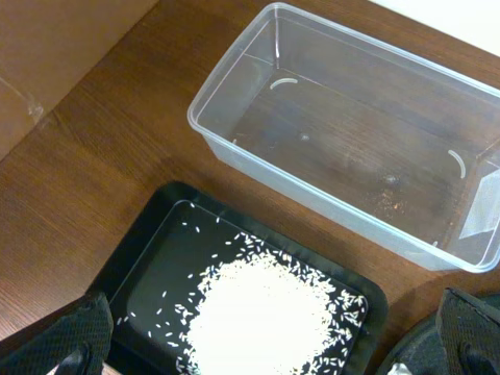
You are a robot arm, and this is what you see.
**Project the fingertip-to-black tray at column 152, row 264 vector onto the approach axis: how long is it, in meters?**
0.235

**teleop check: sideways distance from claw to the black tray at column 152, row 264, in meters?**
0.141 left

